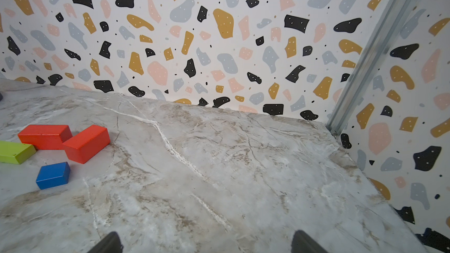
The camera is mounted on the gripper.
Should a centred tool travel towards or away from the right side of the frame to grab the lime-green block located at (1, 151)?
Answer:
Away from
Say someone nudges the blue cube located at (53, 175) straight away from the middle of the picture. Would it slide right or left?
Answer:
Left
